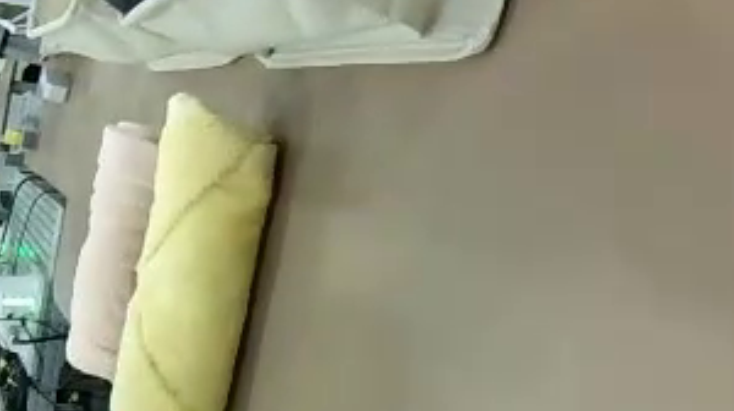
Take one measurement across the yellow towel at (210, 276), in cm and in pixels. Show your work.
Physical size ≈ 7.5 cm
Edges: (139, 263), (250, 284)
Apparent size = sqrt((250 - 139)^2 + (284 - 263)^2) = 113 px
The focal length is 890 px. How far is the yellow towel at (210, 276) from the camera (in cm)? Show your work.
Distance = focal length * physical size / apparent size = 890 * 7.5 / 113 = 59.1 cm
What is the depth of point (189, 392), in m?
0.569
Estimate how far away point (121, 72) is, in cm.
105.4
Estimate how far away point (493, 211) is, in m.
0.381
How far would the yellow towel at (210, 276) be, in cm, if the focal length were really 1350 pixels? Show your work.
Distance = focal length * physical size / apparent size = 1350 * 7.5 / 113 = 89.6 cm
